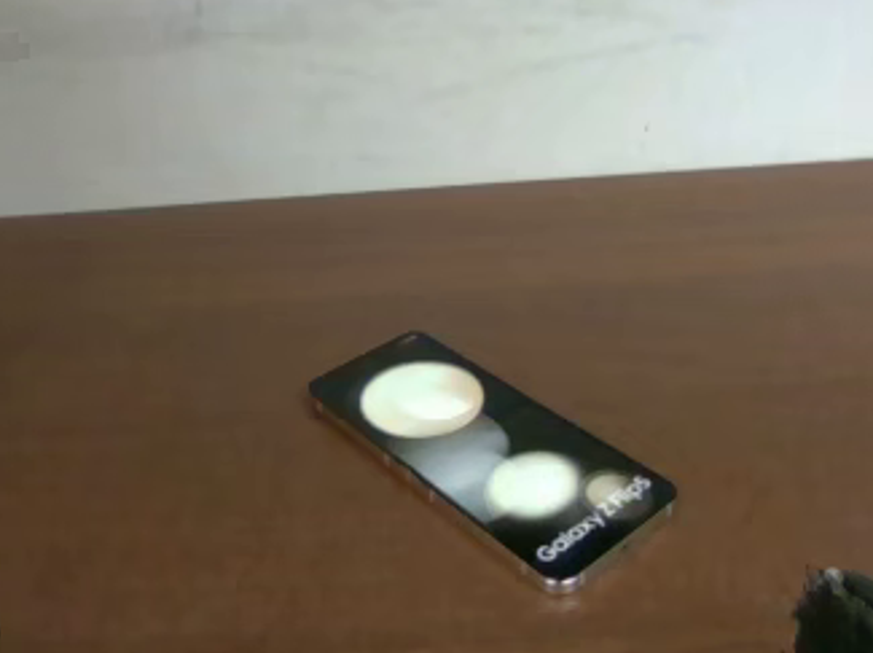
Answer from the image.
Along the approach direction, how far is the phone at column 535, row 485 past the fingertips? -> 210 millimetres
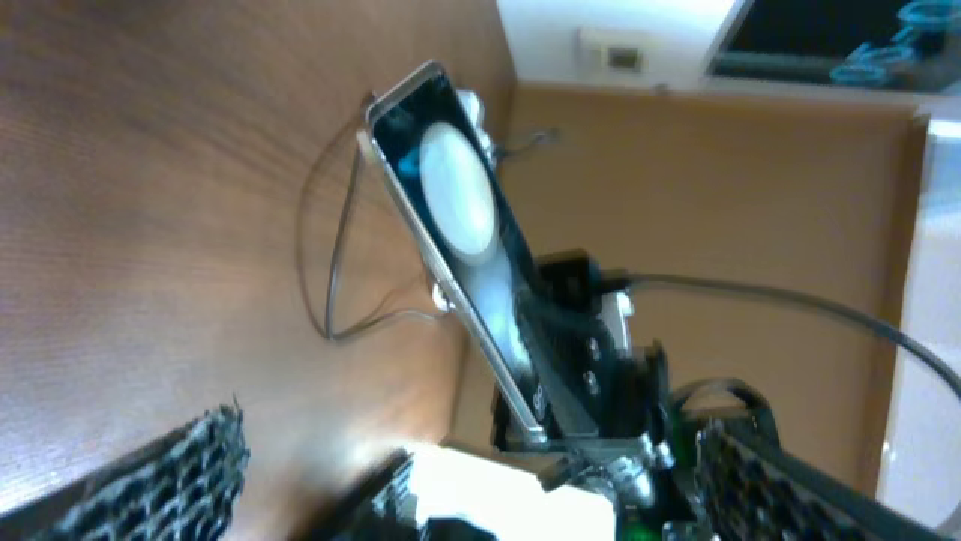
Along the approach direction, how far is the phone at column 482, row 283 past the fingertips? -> 124 millimetres
